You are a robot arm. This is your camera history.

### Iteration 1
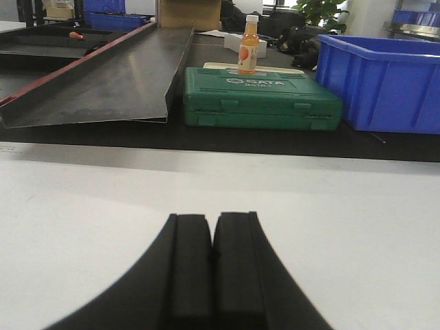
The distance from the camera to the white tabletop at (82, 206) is 50 cm.

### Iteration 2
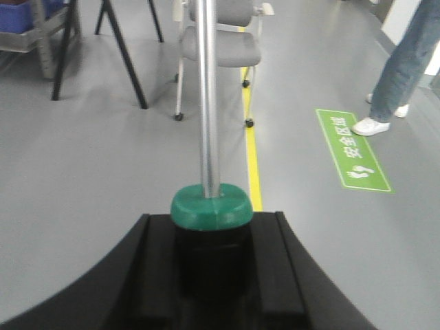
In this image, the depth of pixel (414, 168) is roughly 199 cm.
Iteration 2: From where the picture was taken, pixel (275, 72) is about 272 cm away.
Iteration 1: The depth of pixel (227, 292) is 8 cm.
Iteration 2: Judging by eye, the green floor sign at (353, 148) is 208 cm from the camera.
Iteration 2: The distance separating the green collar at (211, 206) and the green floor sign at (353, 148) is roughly 215 cm.
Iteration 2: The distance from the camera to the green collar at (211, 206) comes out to 10 cm.
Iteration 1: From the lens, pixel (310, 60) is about 145 cm away.
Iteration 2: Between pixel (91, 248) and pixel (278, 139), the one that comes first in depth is pixel (91, 248).
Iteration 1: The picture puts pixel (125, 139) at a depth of 70 cm.
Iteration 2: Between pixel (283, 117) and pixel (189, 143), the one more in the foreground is pixel (189, 143).
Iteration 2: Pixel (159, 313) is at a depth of 8 cm.
